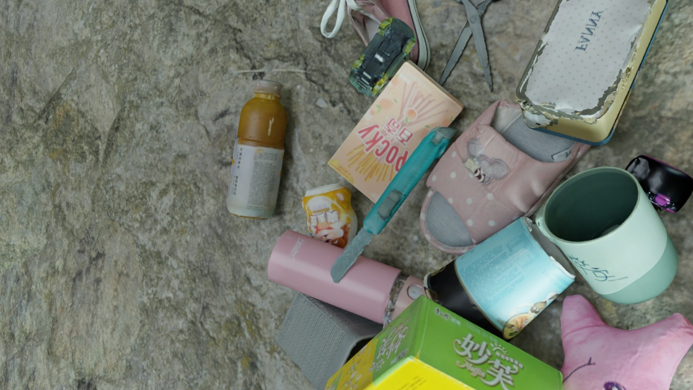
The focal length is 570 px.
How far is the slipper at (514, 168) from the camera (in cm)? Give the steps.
Edges: (546, 132), (441, 251)
Physical span across the view: about 16.4 cm
Span in the image = sqrt((546 - 441)^2 + (251 - 132)^2) = 159 px
Distance = focal length * physical span / span in the image = 570 * 16.4 / 159 = 58.8 cm
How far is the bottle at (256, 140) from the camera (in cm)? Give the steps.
Edges: (268, 80), (250, 218)
Physical span across the view: about 19.3 cm
Span in the image = sqrt((268 - 250)^2 + (218 - 80)^2) = 139 px
Distance = focal length * physical span / span in the image = 570 * 19.3 / 139 = 79.1 cm
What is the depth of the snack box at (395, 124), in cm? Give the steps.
Edges: (435, 81), (350, 184)
Physical span across the view: about 15.6 cm
Span in the image = sqrt((435 - 350)^2 + (184 - 81)^2) = 134 px
Distance = focal length * physical span / span in the image = 570 * 15.6 / 134 = 66.4 cm
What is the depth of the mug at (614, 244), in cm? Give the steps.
Edges: (567, 179), (665, 290)
Physical span across the view: about 13.2 cm
Span in the image = sqrt((665 - 567)^2 + (290 - 179)^2) = 148 px
Distance = focal length * physical span / span in the image = 570 * 13.2 / 148 = 50.8 cm
